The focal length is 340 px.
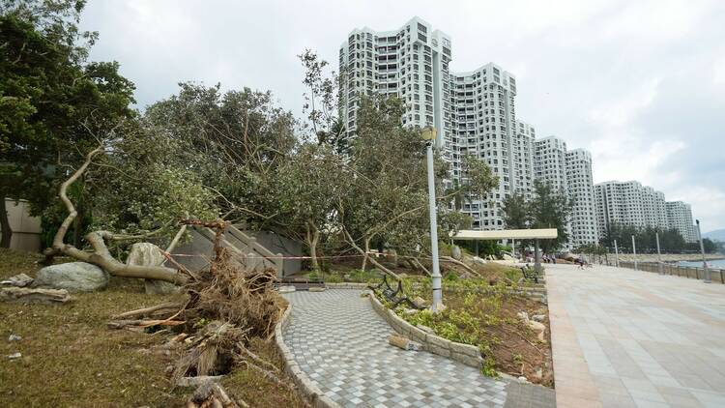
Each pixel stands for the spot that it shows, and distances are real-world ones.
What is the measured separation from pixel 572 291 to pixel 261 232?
15.0m

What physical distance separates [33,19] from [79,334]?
11511 mm

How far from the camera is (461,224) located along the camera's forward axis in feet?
68.4

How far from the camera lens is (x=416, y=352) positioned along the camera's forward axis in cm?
534

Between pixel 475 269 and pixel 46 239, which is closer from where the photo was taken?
pixel 46 239

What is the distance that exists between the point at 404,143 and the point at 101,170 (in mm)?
16649

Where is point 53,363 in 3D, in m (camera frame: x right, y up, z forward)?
(-3.80, -1.96, 4.16)

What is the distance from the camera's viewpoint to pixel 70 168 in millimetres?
12953

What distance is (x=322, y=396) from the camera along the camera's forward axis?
139 inches

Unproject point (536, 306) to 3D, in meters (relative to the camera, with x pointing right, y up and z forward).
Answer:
(4.93, -2.92, 9.59)

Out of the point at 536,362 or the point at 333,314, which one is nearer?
the point at 536,362

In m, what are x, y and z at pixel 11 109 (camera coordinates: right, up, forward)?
(-8.73, 2.34, 8.40)

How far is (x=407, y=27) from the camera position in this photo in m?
68.9

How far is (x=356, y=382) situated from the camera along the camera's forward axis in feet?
13.5

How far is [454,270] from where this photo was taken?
19453 millimetres

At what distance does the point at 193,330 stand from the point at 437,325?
14.2ft

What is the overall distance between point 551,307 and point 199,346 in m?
8.95

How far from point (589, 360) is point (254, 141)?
2009 centimetres

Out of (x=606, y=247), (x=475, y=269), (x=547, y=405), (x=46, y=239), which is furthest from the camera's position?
(x=606, y=247)

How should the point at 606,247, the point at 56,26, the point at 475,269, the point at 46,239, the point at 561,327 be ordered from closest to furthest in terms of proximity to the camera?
the point at 561,327, the point at 56,26, the point at 46,239, the point at 475,269, the point at 606,247

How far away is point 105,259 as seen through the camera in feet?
30.2

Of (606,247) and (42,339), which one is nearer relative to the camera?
(42,339)

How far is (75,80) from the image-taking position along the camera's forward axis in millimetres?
11016
